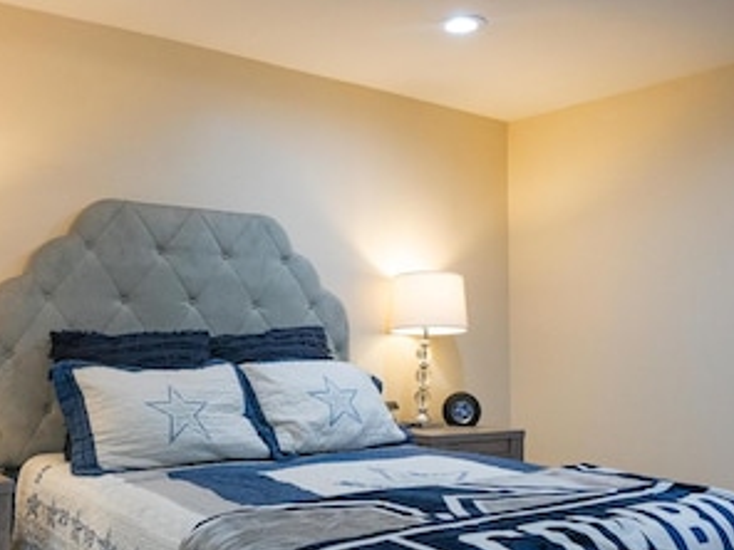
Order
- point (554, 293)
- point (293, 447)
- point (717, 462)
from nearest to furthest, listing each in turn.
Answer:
point (293, 447), point (717, 462), point (554, 293)

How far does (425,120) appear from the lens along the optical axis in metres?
4.36

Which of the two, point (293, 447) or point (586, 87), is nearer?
point (293, 447)

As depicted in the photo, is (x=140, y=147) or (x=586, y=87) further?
(x=586, y=87)

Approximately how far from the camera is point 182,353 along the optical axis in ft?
10.0

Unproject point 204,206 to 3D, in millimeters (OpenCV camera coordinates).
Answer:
(-685, -284, 3459)

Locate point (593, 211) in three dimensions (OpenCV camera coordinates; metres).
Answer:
(1.13, -0.31, 4.31)

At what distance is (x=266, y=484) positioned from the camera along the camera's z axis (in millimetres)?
2284

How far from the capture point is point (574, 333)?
14.3 ft

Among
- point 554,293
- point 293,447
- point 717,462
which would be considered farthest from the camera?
point 554,293

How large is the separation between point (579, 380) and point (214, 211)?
6.81 ft

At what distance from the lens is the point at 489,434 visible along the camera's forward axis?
3730mm

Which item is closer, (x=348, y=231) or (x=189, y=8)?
(x=189, y=8)

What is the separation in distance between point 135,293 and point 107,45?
987 mm

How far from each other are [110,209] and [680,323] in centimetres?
258

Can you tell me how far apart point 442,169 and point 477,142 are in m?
0.32

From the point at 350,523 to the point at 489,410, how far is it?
2.92 meters

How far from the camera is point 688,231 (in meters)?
3.93

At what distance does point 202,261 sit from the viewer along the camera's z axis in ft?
10.9

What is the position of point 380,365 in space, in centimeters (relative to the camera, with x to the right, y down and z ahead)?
(6, 44, 407)

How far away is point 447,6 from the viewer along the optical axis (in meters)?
3.14

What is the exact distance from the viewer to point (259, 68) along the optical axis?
12.1ft

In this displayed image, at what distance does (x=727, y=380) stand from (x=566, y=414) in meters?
0.85
